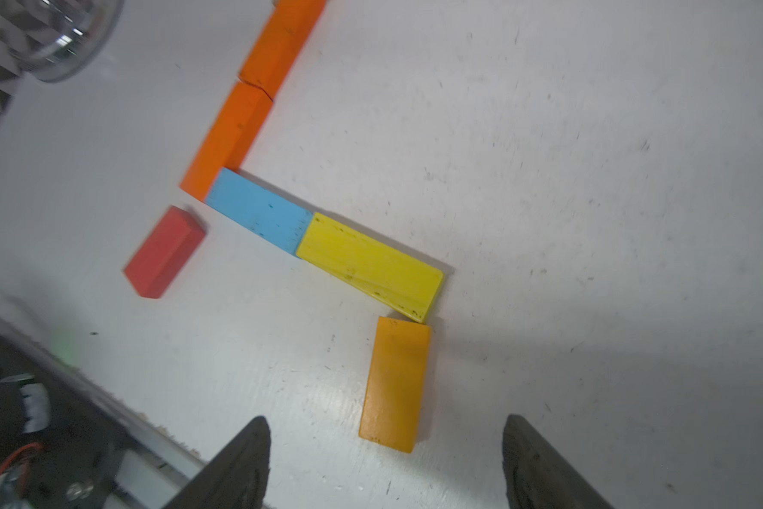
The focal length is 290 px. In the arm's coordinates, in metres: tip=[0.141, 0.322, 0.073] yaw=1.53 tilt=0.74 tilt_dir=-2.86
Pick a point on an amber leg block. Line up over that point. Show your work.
Amber leg block: at (396, 384)
Going straight down, the gripper lands at: (406, 402)
Error right in the picture ≈ -0.004 m
Error up in the picture ≈ 0.008 m
Picture right, in the arm's axes = (cos(yaw), sin(yaw)) = (cos(1.53), sin(1.53)) = (0.041, 0.999)
Picture up, in the arm's axes = (-sin(yaw), cos(yaw)) = (-0.999, 0.041)
Move = error right × picture right + error up × picture up = -0.004 × (0.041, 0.999) + 0.008 × (-0.999, 0.041) = (-0.008, -0.004) m
New position = tip + move = (0.141, 0.322) + (-0.008, -0.004) = (0.133, 0.318) m
Distance to move = √((-0.008)² + (-0.004)²) = 0.009 m
Lined up to begin with (within 0.02 m)? 0.009 < 0.02, so yes
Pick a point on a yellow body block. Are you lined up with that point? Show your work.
Yellow body block: at (369, 266)
Going straight down, the gripper lands at: (406, 402)
Error right in the picture ≈ -0.020 m
Error up in the picture ≈ 0.066 m
Picture right, in the arm's axes = (cos(yaw), sin(yaw)) = (cos(1.53), sin(1.53)) = (0.041, 0.999)
Picture up, in the arm's axes = (-sin(yaw), cos(yaw)) = (-0.999, 0.041)
Move = error right × picture right + error up × picture up = -0.020 × (0.041, 0.999) + 0.066 × (-0.999, 0.041) = (-0.067, -0.017) m
New position = tip + move = (0.141, 0.322) + (-0.067, -0.017) = (0.074, 0.305) m
Distance to move = √((-0.067)² + (-0.017)²) = 0.069 m
Lined up (within 0.02 m)? 0.069 ≥ 0.02, so no
